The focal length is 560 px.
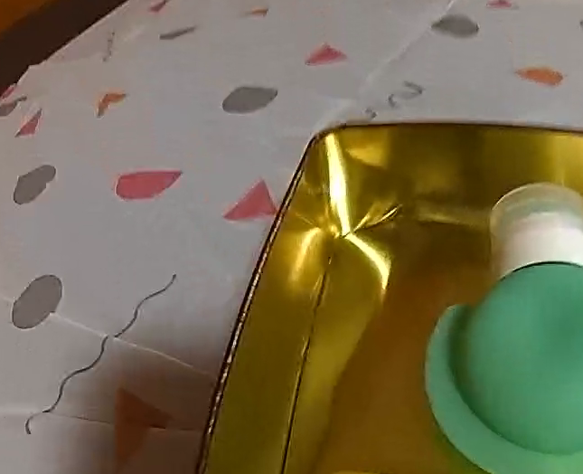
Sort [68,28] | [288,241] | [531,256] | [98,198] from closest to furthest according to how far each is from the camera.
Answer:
[531,256] → [288,241] → [98,198] → [68,28]

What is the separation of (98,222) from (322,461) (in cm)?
17.0

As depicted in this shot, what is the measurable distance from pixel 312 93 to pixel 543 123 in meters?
0.123

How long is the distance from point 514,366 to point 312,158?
9.4 cm

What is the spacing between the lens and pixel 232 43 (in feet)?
1.223

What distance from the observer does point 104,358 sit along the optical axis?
208 mm

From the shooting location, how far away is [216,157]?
0.279 meters

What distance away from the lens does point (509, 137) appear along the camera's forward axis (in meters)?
0.181

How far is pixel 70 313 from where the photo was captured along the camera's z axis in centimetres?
23.1

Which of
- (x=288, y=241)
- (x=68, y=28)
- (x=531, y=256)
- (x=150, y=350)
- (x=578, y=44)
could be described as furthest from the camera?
(x=68, y=28)

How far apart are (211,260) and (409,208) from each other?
0.269ft

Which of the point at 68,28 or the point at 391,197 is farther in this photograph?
the point at 68,28

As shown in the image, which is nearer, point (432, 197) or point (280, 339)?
point (280, 339)

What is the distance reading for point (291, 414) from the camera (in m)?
0.170

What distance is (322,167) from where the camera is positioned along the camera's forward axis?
192mm

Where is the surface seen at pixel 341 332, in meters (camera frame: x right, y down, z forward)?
(0.017, 0.033, 0.192)

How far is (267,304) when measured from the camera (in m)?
0.155

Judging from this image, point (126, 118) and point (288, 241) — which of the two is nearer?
point (288, 241)

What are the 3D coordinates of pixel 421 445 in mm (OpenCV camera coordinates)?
(39, 63, 157)

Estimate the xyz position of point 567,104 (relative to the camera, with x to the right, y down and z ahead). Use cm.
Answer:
(13.7, -7.8, 26.6)

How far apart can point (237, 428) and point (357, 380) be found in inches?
2.29

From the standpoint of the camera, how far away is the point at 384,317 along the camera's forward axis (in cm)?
19.3

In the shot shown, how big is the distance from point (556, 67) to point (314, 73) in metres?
0.139
